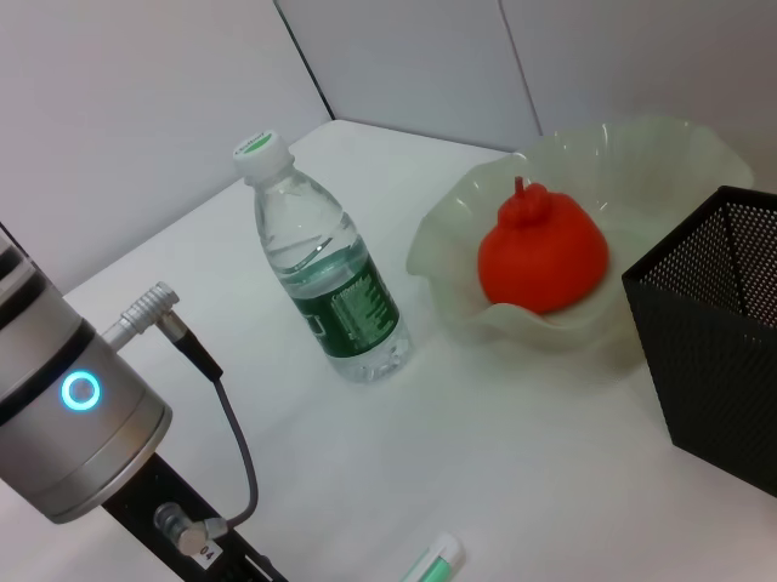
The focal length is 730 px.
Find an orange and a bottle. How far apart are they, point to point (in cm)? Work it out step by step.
Orange: pixel (543, 251), depth: about 45.7 cm
Bottle: pixel (322, 273), depth: about 44.7 cm
Difference in the image plane: about 13.7 cm
Depth difference = 45.7 - 44.7 = 1.0 cm
Total distance = sqrt(difference in the image plane^2 + depth difference^2) = sqrt(13.7^2 + 1.0^2) = 13.7 cm
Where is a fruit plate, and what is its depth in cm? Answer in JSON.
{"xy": [656, 138], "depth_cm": 50.0}
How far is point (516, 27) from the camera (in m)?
0.57
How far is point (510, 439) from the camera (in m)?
0.41
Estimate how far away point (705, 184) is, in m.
0.46
